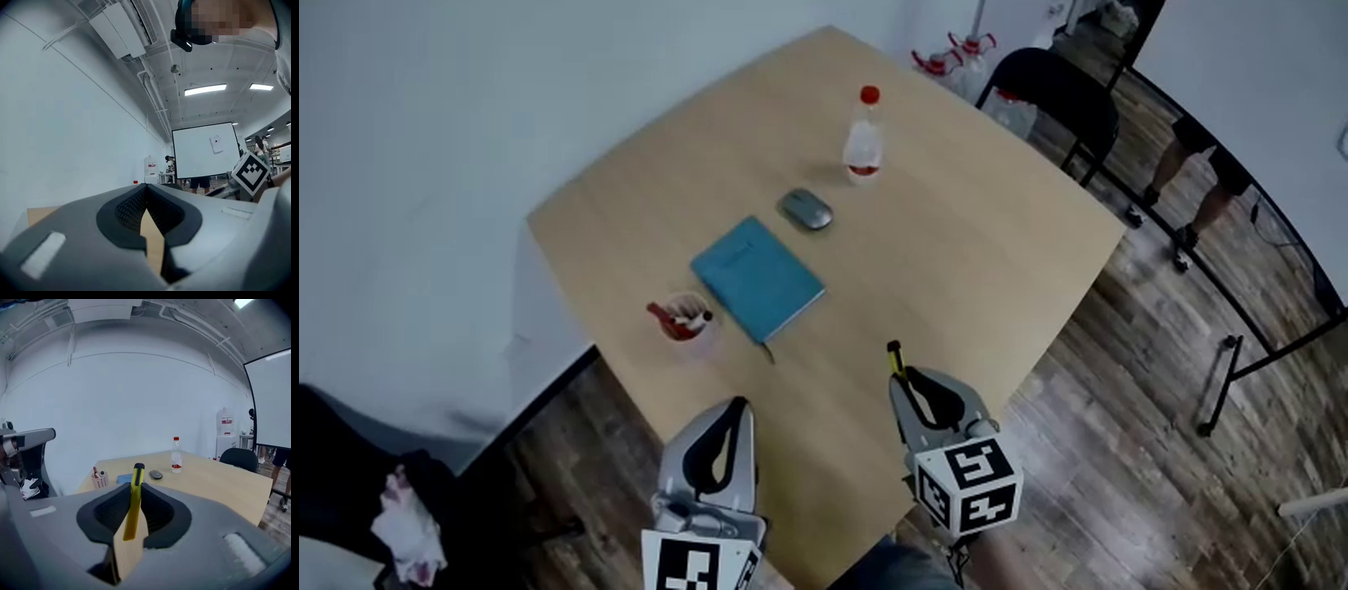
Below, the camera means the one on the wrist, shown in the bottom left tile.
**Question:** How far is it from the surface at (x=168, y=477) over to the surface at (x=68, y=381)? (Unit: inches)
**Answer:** about 54.9 inches

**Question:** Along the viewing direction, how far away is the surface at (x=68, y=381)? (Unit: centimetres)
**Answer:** about 63.0 centimetres

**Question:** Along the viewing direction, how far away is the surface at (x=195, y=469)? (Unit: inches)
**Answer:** about 21.0 inches

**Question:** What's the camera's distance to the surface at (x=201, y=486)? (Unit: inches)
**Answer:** about 14.4 inches

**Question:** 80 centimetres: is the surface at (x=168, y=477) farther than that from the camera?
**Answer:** no

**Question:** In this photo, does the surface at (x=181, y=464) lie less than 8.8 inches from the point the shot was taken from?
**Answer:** no

